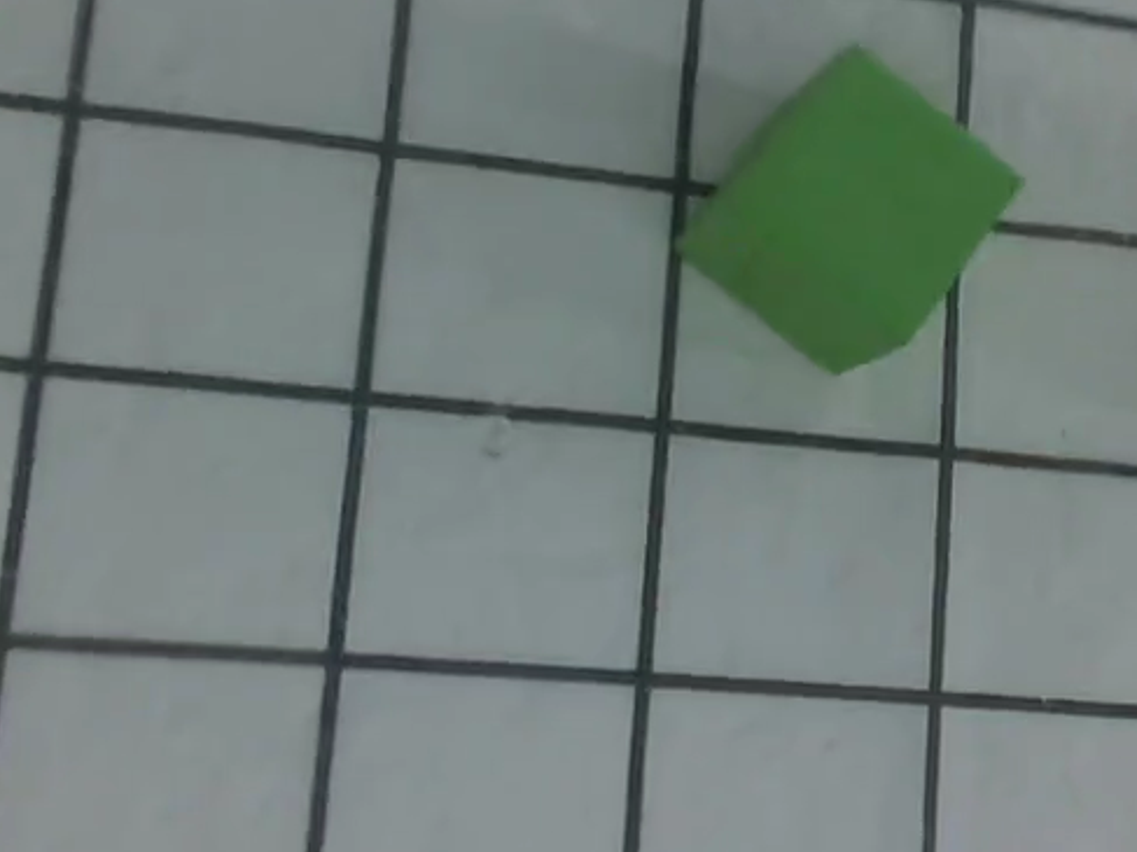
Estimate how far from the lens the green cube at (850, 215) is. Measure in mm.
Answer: 310mm.
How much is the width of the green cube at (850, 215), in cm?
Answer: 3.6cm.
